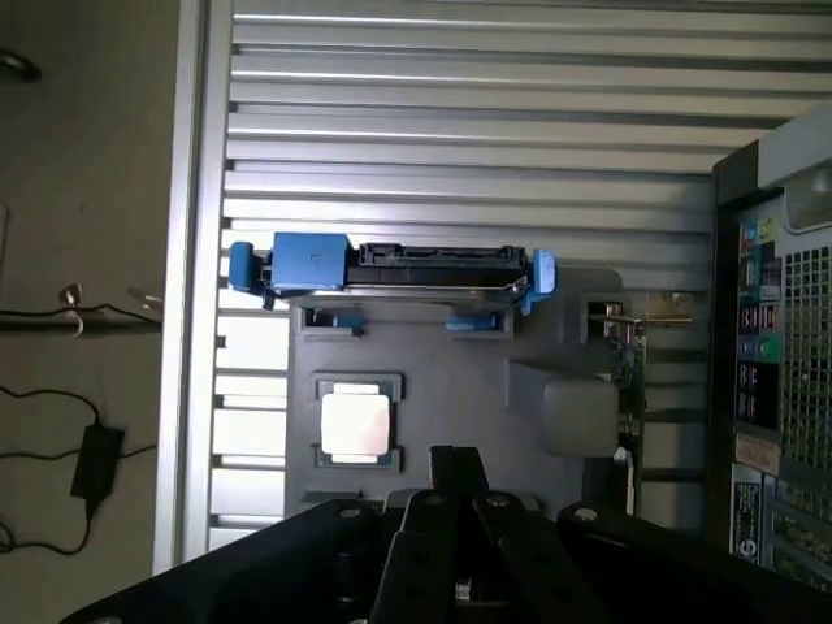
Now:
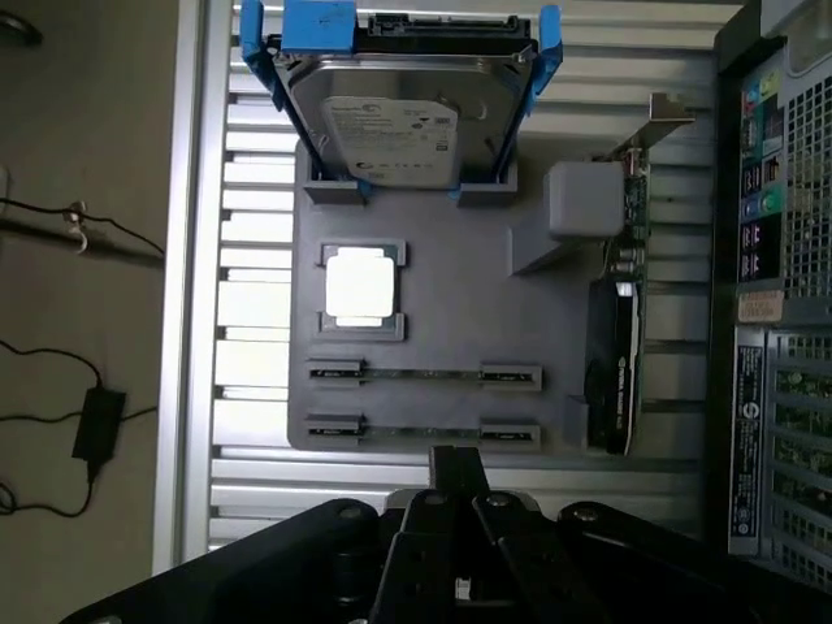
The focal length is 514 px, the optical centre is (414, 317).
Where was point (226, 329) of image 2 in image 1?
[222, 455]
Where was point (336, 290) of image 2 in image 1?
[331, 429]
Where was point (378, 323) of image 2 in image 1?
[374, 460]
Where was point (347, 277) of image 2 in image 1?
[343, 417]
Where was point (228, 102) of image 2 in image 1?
[222, 224]
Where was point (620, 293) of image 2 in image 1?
[616, 458]
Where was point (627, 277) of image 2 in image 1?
[622, 440]
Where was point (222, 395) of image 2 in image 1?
[218, 522]
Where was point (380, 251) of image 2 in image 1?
[375, 388]
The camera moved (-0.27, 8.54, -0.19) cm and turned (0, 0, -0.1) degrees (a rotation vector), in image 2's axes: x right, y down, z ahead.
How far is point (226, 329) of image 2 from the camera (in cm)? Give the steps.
Same point in image 1: (222, 455)
Lens distortion: small
Without the rotation = (222, 455) rotated by (0, 0, 0.1) degrees = (222, 455)
Shift in y = 455 - 329 = 126 px
Pixels from centre = 455 - 317 = 138 px
Depth = (focal length * move down - pixels from centre * move ahead) / shift = (514 * 8.54 - 138 * (-0.19)) / 126 = (4389.56 - (-26.22)) / 126 = 4415.78 / 126 = 35.0 cm
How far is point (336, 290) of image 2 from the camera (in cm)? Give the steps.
Same point in image 1: (331, 429)
Lens distortion: small
Without the rotation = (331, 429) rotated by (0, 0, 0.1) degrees = (331, 429)
Shift in y = 429 - 290 = 139 px
Pixels from centre = 429 - 317 = 112 px
Depth = (focal length * move down - pixels from centre * move ahead) / shift = (514 * 8.54 - 112 * (-0.19)) / 139 = (4389.56 - (-21.28)) / 139 = 4410.84 / 139 = 31.7 cm
